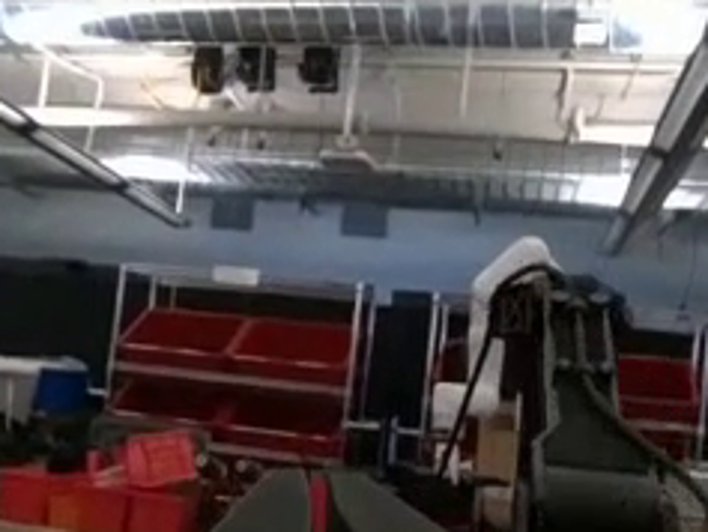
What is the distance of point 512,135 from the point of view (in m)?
4.54

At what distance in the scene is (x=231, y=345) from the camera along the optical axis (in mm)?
4321

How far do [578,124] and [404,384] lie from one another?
4.566 ft

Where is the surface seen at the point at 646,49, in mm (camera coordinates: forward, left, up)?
(3547, -993, 736)

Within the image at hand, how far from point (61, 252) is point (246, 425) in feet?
5.48

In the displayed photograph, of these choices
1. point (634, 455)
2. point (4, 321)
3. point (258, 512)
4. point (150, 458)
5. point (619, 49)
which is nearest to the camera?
point (258, 512)

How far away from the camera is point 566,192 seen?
4920 millimetres

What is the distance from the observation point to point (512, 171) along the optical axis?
4.89 m

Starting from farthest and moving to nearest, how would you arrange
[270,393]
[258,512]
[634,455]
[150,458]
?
[270,393], [150,458], [634,455], [258,512]

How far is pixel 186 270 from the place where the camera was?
511.4 cm

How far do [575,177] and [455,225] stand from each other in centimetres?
65.1

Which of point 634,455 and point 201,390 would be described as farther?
point 201,390

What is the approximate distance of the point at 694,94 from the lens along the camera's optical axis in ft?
11.37

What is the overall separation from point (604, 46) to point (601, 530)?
3.27 m

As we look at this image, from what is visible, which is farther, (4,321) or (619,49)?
(4,321)

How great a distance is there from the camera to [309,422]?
413.9cm

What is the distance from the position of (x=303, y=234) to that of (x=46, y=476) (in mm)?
2848

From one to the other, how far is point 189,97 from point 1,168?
116.2 cm

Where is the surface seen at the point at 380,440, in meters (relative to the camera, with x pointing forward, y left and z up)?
(3.999, -0.102, -0.728)

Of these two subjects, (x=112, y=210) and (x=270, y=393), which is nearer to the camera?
(x=270, y=393)

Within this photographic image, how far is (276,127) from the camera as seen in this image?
4882 mm

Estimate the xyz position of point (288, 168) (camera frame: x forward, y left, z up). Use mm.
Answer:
(4967, 348, 483)

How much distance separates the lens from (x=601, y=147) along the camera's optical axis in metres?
4.75
